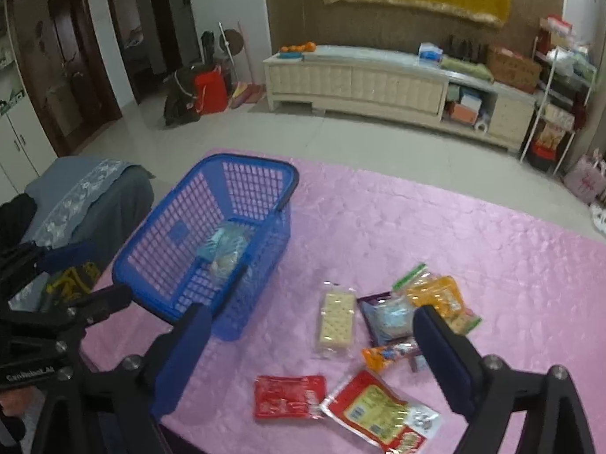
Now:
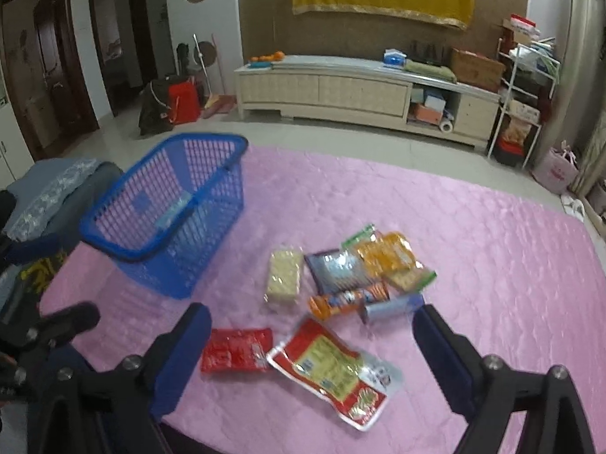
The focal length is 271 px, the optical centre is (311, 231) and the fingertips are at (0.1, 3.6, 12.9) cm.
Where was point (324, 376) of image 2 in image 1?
[373, 422]
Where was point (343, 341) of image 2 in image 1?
[392, 389]
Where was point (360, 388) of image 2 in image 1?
[404, 432]
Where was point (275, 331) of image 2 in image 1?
[327, 379]
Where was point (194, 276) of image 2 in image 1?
[242, 316]
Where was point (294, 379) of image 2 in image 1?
[345, 426]
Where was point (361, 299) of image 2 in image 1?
[412, 349]
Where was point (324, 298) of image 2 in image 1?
[379, 350]
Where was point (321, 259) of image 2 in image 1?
[375, 305]
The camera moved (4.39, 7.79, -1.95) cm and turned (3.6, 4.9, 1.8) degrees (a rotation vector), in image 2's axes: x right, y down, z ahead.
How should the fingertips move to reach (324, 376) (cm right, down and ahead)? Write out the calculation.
Same point in image 1: (373, 422)
Lens distortion: too large to triangulate
Depth: about 26.2 cm
Right of the camera: about 1.3 cm
Down from the camera: about 15.6 cm
From the fingertips = (right, down, depth) - fingertips = (1.3, 15.6, 26.2) - (0.1, 3.6, 12.9) = (1.2, 12.0, 13.3) cm
Between the fingers? no
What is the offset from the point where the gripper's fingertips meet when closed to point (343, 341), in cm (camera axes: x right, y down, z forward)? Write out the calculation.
Same point in image 1: (392, 389)
Lens distortion: too large to triangulate
Depth: about 28.2 cm
Right of the camera: about 3.6 cm
Down from the camera: about 12.2 cm
From the fingertips = (right, down, depth) - fingertips = (3.6, 12.2, 28.2) - (0.1, 3.6, 12.9) = (3.5, 8.6, 15.3) cm
Between the fingers? no
